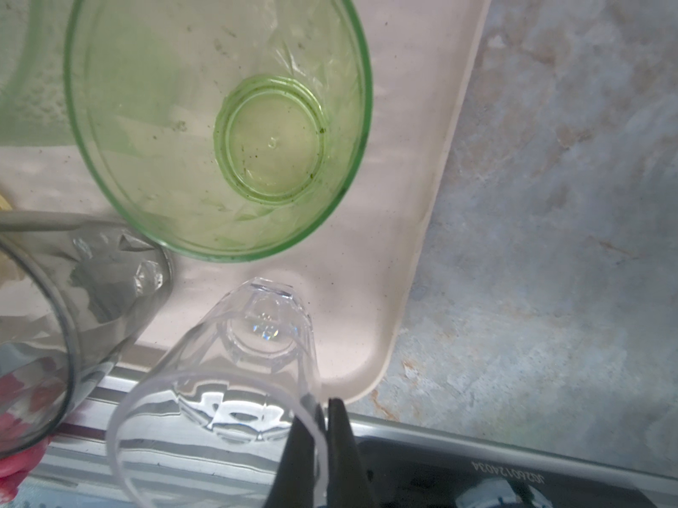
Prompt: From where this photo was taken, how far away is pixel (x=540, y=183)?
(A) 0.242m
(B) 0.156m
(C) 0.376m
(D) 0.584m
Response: B

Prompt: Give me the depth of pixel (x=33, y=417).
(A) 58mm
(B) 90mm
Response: B

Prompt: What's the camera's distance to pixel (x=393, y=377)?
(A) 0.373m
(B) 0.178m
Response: B

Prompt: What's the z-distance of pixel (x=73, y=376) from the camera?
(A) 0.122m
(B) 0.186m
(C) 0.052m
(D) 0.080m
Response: D

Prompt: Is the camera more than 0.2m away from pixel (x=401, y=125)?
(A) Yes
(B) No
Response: B

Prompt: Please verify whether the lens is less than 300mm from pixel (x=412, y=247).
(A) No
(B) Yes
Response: B

